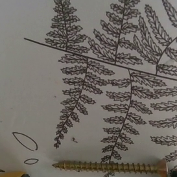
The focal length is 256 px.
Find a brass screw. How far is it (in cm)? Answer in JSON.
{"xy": [111, 167], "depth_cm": 9.1}
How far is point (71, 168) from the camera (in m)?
0.091
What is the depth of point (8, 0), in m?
0.072
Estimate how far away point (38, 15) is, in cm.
7.3
